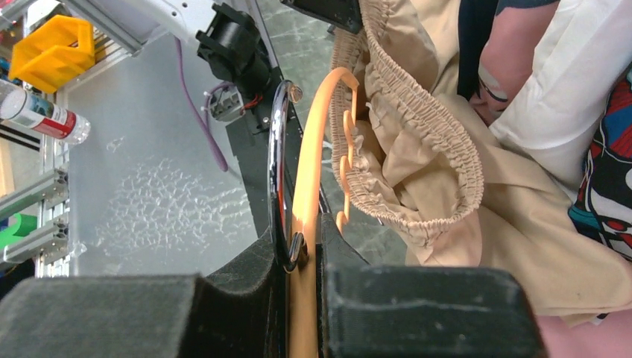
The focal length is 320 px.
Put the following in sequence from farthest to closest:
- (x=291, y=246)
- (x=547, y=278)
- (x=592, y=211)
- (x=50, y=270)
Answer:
1. (x=50, y=270)
2. (x=547, y=278)
3. (x=592, y=211)
4. (x=291, y=246)

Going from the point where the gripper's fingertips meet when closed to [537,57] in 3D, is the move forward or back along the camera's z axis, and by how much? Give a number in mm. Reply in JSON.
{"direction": "forward", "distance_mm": 75}

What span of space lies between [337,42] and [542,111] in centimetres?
19.5

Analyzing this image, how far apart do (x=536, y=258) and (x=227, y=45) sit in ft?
1.463

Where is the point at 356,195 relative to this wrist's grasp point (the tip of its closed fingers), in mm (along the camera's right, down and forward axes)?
(43, 0, 196)

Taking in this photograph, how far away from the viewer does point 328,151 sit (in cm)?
49.9

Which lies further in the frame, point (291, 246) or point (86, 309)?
point (291, 246)

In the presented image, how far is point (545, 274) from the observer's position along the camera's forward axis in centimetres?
30.9

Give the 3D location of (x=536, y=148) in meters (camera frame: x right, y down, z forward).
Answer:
(0.192, -0.025, 0.285)

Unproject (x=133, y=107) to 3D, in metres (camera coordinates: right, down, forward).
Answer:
(-0.392, -0.144, 0.666)

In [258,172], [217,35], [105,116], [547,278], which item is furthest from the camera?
[105,116]

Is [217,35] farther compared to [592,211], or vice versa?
[217,35]

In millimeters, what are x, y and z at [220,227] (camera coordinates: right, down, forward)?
(-160, 79, 512)

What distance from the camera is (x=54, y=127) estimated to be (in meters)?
0.622

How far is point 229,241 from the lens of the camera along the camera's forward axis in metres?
0.499

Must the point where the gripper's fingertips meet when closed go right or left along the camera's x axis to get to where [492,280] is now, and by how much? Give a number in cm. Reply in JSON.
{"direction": "right", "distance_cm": 2.4}

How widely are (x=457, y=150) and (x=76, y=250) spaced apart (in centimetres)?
67.7

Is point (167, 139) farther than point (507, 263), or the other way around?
point (167, 139)

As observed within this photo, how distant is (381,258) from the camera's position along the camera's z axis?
0.424 m

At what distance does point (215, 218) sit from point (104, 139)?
34.6cm

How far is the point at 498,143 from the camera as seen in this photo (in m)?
0.342

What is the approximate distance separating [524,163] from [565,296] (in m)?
0.128

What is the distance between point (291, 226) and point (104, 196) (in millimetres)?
640

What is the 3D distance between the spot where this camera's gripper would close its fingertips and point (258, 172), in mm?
381

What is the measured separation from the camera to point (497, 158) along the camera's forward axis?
12.98 inches

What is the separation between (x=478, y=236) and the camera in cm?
34.1

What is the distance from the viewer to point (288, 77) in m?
0.563
